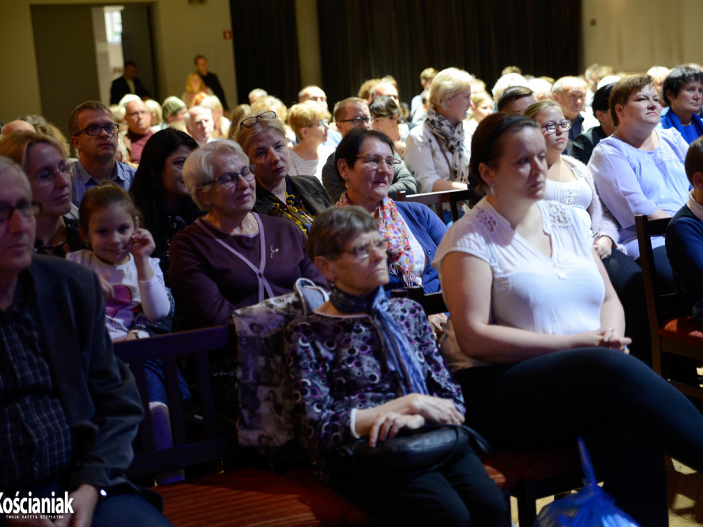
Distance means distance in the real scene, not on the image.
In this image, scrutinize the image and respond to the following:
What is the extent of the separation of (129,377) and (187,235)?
76 cm

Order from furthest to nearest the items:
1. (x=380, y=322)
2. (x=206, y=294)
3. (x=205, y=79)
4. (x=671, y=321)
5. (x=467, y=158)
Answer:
(x=205, y=79), (x=467, y=158), (x=671, y=321), (x=206, y=294), (x=380, y=322)

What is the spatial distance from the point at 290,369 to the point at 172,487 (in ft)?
1.48

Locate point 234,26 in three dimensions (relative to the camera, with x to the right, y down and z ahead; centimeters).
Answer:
(-175, -355, 1159)

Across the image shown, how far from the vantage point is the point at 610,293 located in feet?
7.33

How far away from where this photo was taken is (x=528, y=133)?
213 cm

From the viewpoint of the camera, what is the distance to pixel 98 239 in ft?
7.70

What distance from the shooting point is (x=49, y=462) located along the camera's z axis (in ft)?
5.11

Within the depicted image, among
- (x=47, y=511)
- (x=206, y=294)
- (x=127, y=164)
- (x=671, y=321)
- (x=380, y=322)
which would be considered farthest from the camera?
(x=127, y=164)

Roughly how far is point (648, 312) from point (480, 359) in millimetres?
1254

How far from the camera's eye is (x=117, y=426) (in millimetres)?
1644

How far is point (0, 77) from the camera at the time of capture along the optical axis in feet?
33.8

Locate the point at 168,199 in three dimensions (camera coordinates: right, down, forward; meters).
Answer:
(-0.70, -0.25, 2.96)

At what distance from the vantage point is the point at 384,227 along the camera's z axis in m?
2.87

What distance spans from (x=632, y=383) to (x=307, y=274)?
3.58 ft

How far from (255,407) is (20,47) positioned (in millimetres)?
9949

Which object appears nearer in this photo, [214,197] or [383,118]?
[214,197]

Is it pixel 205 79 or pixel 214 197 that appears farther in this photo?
pixel 205 79

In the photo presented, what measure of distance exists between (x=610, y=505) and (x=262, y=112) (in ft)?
6.71

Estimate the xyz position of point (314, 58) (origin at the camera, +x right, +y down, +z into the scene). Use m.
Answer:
(-0.58, -3.21, 12.05)

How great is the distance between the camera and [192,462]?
1.94 m

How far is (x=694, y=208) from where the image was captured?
281 centimetres
